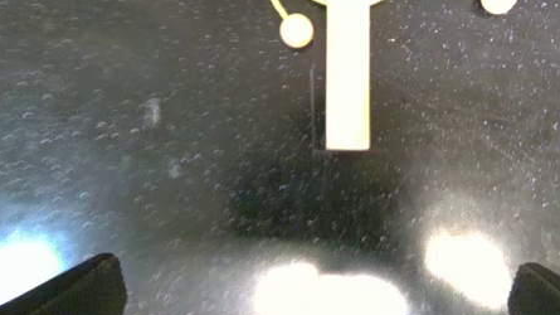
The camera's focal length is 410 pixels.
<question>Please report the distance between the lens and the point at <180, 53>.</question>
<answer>160mm</answer>
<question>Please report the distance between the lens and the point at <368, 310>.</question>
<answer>156mm</answer>
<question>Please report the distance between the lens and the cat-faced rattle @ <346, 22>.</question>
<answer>141mm</answer>
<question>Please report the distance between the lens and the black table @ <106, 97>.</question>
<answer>164mm</answer>
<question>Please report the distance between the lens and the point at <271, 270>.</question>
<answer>159mm</answer>
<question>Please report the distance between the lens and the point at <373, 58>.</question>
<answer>152mm</answer>
